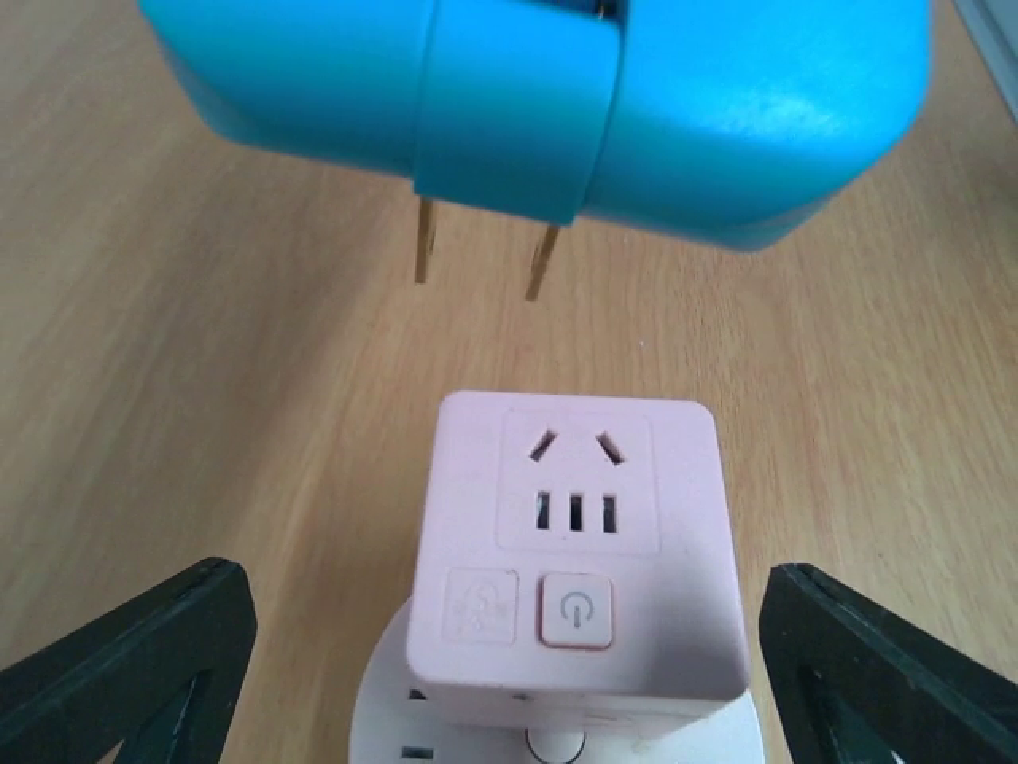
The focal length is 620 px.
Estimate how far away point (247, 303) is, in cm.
26.4
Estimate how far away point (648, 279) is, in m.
0.269
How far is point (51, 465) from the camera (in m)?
0.222
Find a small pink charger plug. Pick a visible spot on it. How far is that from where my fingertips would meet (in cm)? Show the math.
Where the fingertips would meet: at (508, 598), depth ~ 9.5 cm
Small pink charger plug: at (578, 605), depth ~ 10.8 cm
Forward = object depth - fingertip depth = 10.8 - 9.5 = 1.3 cm
Right of the fingertips ~ 1.2 cm
Down from the fingertips ~ 0.6 cm
Distance = sqrt(forward**2 + right**2 + down**2) = sqrt(1.3**2 + 1.2**2 + 0.6**2) = 1.9 cm
